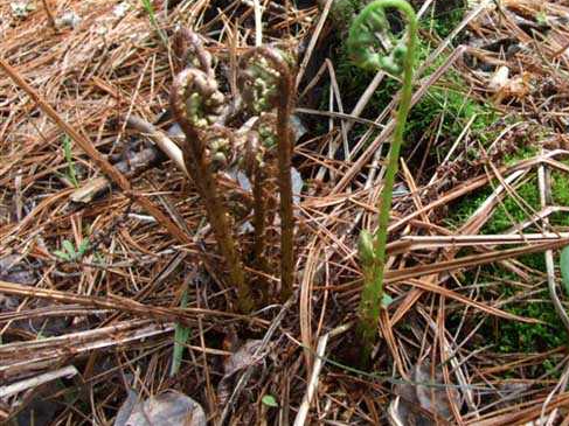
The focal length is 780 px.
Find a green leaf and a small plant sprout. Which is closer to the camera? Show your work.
Green leaf: at (179, 341), depth ≈ 44.4 cm
Small plant sprout: at (396, 67), depth ≈ 35.0 cm
Depths: 35.0 < 44.4
Answer: small plant sprout
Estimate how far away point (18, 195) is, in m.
0.546
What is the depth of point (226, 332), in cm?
44.7
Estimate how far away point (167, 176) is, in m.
0.534
